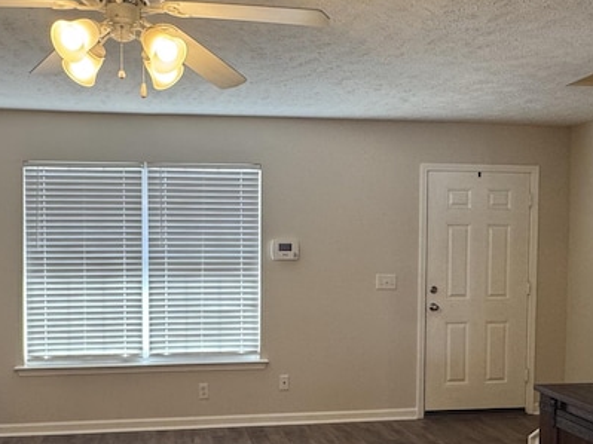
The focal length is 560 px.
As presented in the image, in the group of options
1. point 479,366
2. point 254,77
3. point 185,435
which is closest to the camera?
point 254,77

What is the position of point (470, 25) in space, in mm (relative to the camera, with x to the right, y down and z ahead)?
(786, -889, 2752)

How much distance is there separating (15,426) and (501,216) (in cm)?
427

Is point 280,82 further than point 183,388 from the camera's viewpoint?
No

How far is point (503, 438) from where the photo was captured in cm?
423

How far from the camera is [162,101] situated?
12.9 ft

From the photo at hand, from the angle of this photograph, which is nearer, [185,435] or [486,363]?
[185,435]

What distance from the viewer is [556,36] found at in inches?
114

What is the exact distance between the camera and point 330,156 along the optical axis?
4648mm

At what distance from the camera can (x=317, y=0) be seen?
242 cm

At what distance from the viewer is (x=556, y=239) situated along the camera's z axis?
502 centimetres

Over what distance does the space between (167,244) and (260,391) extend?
4.58 ft

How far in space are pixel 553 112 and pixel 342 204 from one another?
1.69 meters

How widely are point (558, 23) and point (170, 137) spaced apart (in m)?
2.72

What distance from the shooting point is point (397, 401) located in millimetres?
4681

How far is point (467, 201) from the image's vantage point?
488cm

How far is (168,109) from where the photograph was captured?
417 centimetres

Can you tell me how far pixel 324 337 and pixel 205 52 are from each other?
304 centimetres

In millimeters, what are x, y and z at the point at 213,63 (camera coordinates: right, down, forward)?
(-305, -571, 2071)

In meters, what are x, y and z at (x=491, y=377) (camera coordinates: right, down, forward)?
(1.65, 1.34, 4.87)

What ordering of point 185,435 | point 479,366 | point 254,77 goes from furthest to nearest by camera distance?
point 479,366 > point 185,435 > point 254,77

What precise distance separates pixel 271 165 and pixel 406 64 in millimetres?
1553

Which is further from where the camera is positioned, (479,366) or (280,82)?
(479,366)
